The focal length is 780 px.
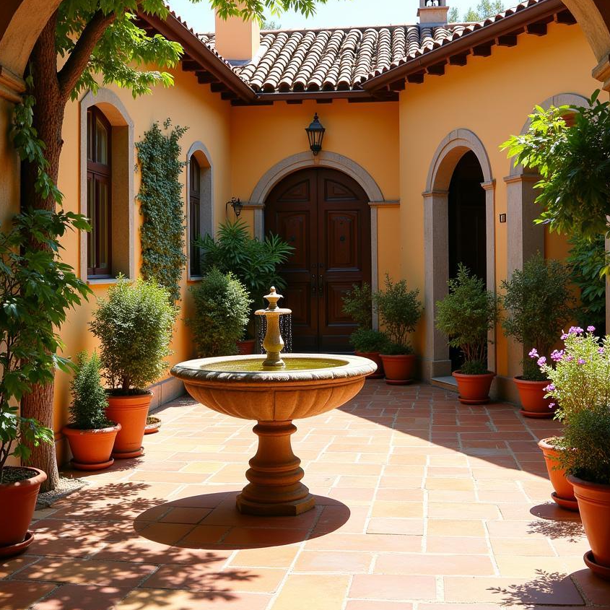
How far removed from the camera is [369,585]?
3.93 m

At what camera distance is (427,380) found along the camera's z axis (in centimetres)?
1124

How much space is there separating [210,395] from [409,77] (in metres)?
7.61

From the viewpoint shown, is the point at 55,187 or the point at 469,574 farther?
the point at 55,187

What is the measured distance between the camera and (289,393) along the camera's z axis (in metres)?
4.80

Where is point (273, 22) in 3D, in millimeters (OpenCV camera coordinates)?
(-1666, -14816, 40471)

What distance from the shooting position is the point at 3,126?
4.99 metres

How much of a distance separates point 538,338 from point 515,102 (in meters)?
2.82

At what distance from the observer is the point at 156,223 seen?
29.8 ft

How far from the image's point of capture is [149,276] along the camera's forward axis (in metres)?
8.88

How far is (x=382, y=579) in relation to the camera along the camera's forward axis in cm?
401

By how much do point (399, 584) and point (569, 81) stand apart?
242 inches

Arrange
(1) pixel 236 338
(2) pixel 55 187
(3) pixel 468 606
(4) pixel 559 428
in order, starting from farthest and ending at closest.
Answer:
(1) pixel 236 338, (4) pixel 559 428, (2) pixel 55 187, (3) pixel 468 606

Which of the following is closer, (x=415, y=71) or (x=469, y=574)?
(x=469, y=574)

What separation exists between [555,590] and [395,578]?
0.78 meters

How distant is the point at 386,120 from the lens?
12622 mm

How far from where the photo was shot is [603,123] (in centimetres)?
420

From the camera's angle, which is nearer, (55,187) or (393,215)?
(55,187)

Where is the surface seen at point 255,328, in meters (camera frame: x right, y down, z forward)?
(-0.73, 0.34, 11.60)

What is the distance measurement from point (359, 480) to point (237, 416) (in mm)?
1428

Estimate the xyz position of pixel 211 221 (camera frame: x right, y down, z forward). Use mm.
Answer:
(-1427, -1274, 11781)

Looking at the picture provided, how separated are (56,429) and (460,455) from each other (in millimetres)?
3437

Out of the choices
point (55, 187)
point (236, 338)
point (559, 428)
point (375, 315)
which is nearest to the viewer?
point (55, 187)
